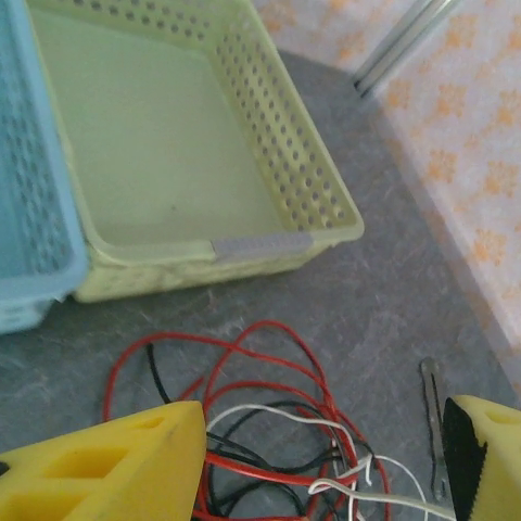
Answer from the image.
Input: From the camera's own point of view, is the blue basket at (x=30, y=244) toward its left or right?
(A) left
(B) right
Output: (A) left
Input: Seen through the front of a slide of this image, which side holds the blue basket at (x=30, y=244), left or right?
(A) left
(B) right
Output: (A) left
